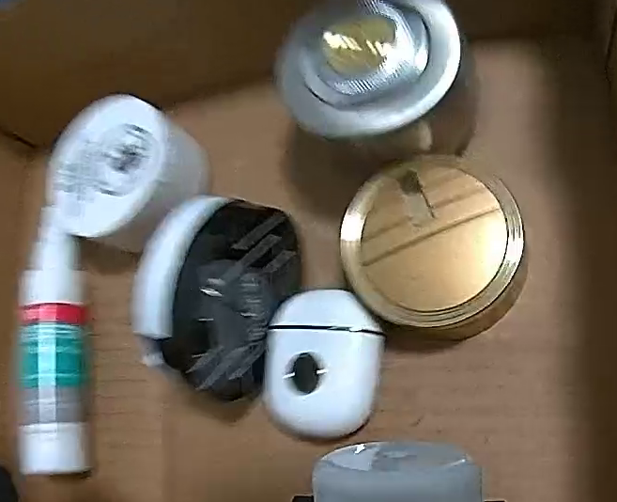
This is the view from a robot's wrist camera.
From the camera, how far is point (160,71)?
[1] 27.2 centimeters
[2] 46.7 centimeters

[1]

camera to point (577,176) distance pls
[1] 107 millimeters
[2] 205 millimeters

[2]

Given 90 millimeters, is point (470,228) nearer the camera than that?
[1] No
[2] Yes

[1]

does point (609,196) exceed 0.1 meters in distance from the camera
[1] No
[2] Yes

[2]

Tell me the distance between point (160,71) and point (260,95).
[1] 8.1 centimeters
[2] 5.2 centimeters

[2]

